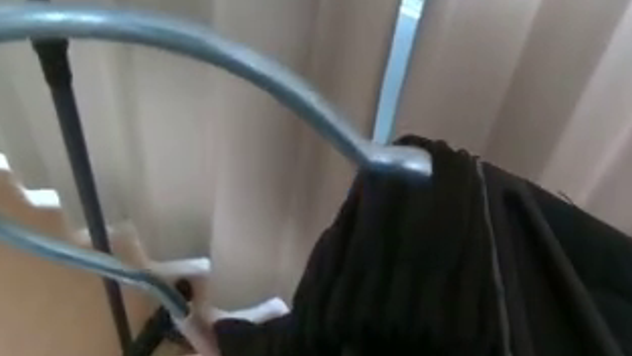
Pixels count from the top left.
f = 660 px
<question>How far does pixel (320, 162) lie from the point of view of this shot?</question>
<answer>Estimated at 99.8 cm.</answer>
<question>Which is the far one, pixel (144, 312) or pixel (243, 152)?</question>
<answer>It would be pixel (144, 312).</answer>
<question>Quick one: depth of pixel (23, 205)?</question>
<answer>Around 160.3 cm.</answer>
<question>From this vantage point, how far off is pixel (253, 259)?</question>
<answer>Depth: 129.2 cm.</answer>
